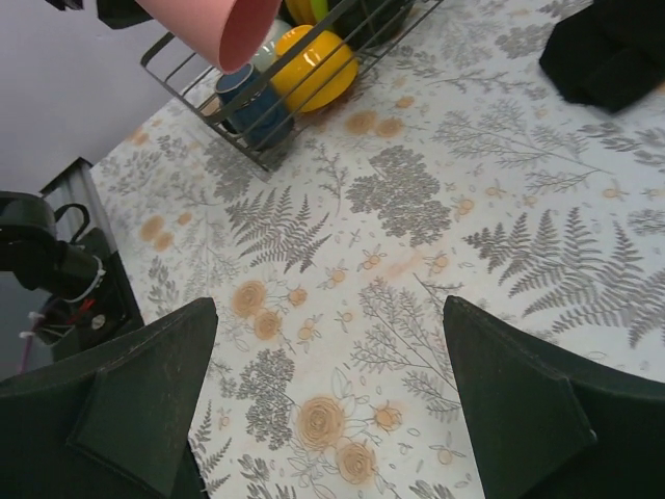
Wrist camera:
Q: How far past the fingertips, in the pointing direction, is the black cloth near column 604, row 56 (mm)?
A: Around 288 mm forward.
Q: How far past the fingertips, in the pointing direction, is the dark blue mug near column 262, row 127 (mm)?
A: Around 317 mm forward.
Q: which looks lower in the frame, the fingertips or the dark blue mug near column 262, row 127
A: The fingertips are lower in the frame.
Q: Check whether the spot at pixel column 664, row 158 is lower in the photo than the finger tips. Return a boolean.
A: False.
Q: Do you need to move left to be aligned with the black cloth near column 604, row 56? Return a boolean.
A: false
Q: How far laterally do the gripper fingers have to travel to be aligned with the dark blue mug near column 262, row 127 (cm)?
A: Something like 8 cm to the left.
